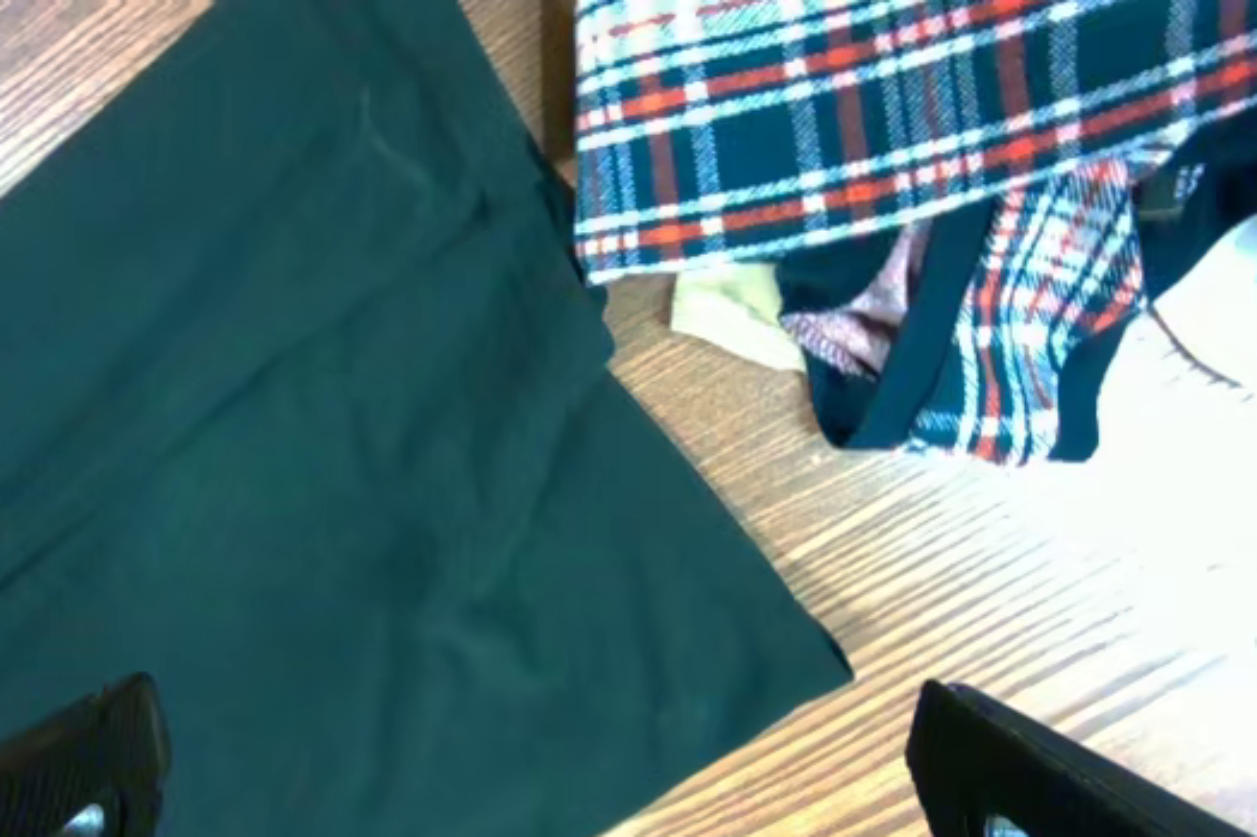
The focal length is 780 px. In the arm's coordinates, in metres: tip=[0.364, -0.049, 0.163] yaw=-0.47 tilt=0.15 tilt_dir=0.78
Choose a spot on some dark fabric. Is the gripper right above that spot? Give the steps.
Dark fabric: pixel (231, 447)
Where the gripper would land: (534, 388)
Offset right in the picture ≈ -0.103 m
Offset up in the picture ≈ -0.021 m
Picture right, in the arm's axes = (cos(yaw), sin(yaw)) = (cos(-0.47), sin(-0.47)) = (0.892, -0.453)
Picture up, in the arm's axes = (-sin(yaw), cos(yaw)) = (0.453, 0.892)
Move = offset right × picture right + offset up × picture up = -0.103 × (0.892, -0.453) + (-0.021) × (0.453, 0.892) = (-0.101, 0.028) m
New position = tip + move = (0.364, -0.049) + (-0.101, 0.028) = (0.263, -0.021) m
Distance to move = √((-0.101)² + 0.028²) = 0.105 m
Lined up (within 0.02 m)? 0.105 ≥ 0.02, so no
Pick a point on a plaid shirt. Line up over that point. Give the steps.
Plaid shirt: pixel (800, 121)
Where the gripper would land: (534, 388)
Offset right in the picture ≈ 0.069 m
Offset up in the picture ≈ 0.080 m
Picture right, in the arm's axes = (cos(yaw), sin(yaw)) = (cos(-0.47), sin(-0.47)) = (0.892, -0.453)
Picture up, in the arm's axes = (-sin(yaw), cos(yaw)) = (0.453, 0.892)
Move = offset right × picture right + offset up × picture up = 0.069 × (0.892, -0.453) + 0.080 × (0.453, 0.892) = (0.098, 0.040) m
New position = tip + move = (0.364, -0.049) + (0.098, 0.040) = (0.462, -0.009) m
Distance to move = √(0.098² + 0.040²) = 0.106 m
Lined up before the move (within 0.02 m)? 0.106 ≥ 0.02, so no
